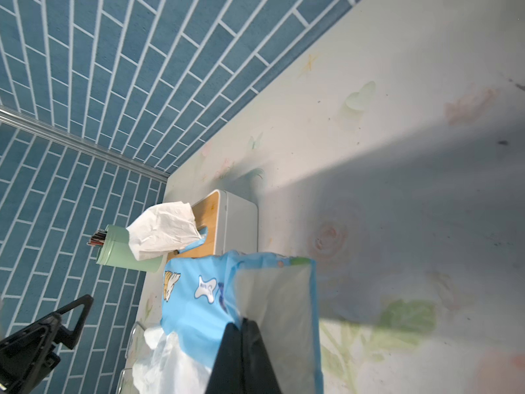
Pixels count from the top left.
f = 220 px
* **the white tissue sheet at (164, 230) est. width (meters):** 0.071
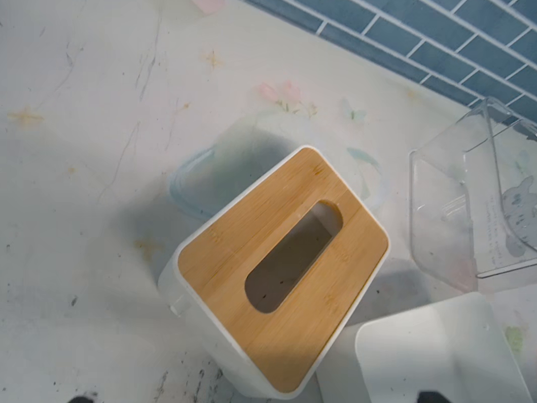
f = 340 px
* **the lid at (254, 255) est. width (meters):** 0.115
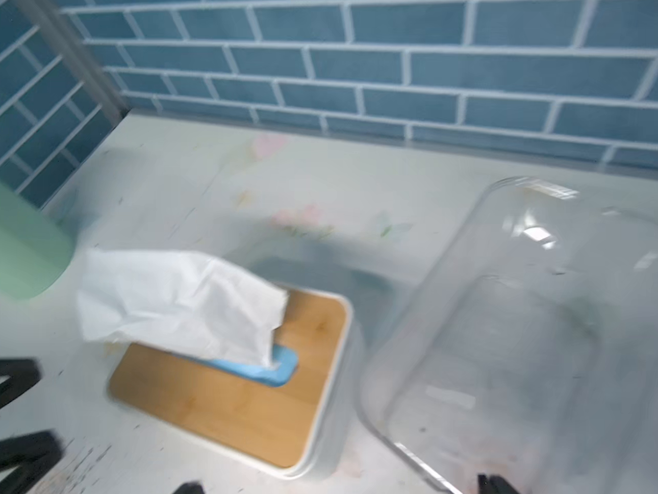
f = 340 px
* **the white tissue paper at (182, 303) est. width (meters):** 0.062
